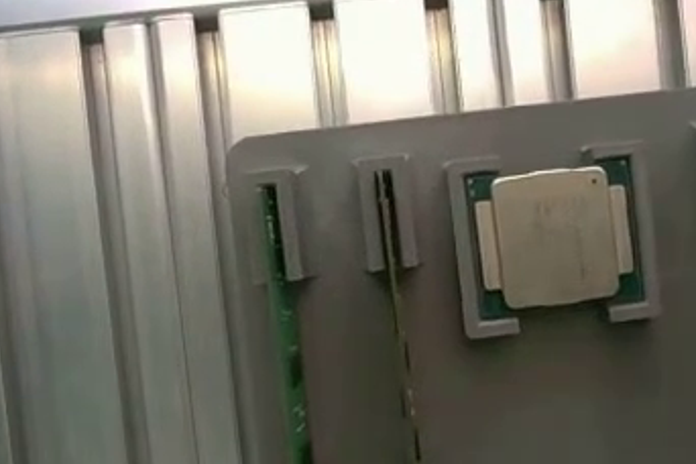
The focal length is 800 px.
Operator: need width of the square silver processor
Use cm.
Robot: It's about 3.8 centimetres across.
